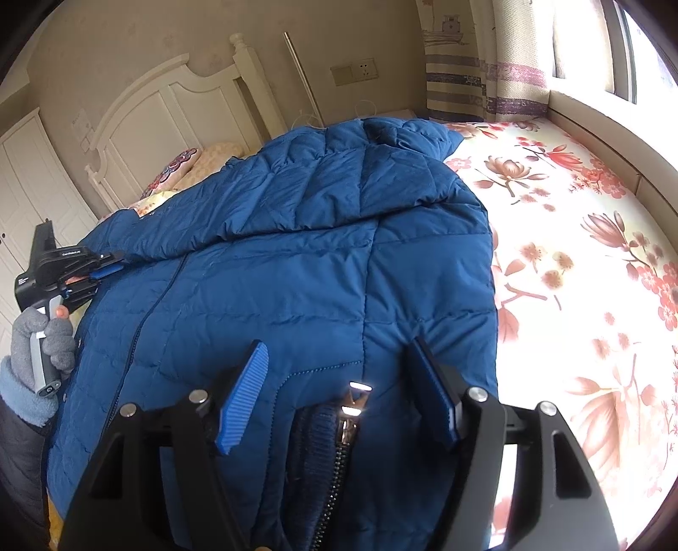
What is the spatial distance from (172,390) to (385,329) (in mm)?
133

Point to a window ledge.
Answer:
(593,110)

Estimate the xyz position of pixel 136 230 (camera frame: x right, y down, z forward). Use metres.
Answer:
(-0.289, -0.069, 0.289)

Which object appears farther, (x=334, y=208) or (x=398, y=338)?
(x=334, y=208)

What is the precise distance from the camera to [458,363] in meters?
0.10

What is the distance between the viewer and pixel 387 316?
0.12 meters

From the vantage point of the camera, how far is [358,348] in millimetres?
118

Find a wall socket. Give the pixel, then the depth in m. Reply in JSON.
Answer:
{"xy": [356, 70], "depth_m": 0.775}

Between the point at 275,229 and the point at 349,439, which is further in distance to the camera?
the point at 275,229

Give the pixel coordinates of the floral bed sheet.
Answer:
(572, 262)

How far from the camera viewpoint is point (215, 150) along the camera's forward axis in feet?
3.18

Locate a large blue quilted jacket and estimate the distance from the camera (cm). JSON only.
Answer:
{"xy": [296, 262], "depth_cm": 15.9}

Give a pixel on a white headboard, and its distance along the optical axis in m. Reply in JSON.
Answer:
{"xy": [169, 97], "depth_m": 0.823}

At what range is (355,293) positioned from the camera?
0.445 feet

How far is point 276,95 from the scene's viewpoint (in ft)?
2.87

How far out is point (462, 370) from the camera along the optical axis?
0.321 ft

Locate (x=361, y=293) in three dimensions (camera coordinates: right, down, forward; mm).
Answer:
(12, 7, 134)

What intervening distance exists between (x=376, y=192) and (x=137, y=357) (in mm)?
226

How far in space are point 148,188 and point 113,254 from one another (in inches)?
35.03

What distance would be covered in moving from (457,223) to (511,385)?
98mm

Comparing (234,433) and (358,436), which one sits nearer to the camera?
(234,433)

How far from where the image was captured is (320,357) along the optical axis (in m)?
0.12
